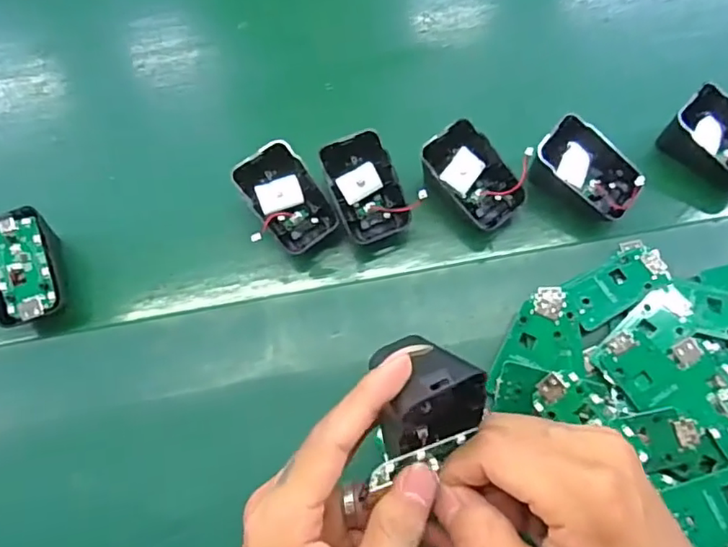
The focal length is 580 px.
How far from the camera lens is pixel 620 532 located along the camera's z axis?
206mm

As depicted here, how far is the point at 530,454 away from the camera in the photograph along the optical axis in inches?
8.67

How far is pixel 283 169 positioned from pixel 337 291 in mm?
87

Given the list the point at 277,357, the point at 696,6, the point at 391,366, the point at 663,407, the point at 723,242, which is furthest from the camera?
the point at 696,6

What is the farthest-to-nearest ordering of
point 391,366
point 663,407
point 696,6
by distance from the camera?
point 696,6
point 663,407
point 391,366

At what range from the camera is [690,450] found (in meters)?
0.310

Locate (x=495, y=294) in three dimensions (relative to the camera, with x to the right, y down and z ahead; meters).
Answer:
(0.082, 0.012, 0.360)

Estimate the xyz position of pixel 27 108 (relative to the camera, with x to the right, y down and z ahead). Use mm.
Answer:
(-267, -131, 447)

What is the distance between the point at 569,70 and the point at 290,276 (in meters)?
0.339

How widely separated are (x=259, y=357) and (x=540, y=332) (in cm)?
16.8

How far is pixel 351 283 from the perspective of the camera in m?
0.370

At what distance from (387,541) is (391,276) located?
17.2cm

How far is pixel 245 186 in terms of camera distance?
0.369 m

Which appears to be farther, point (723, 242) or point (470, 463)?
point (723, 242)

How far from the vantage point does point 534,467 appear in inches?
8.63

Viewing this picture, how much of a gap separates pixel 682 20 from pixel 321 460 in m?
0.455

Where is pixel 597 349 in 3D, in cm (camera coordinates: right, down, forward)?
(13.5, 4.3, 33.6)

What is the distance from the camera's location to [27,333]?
38.3 centimetres

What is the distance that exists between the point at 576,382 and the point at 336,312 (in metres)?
0.144

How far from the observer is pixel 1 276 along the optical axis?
0.362 metres

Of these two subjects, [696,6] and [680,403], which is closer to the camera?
[680,403]

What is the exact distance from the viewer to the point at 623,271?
1.158 feet

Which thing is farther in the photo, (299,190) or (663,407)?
(299,190)
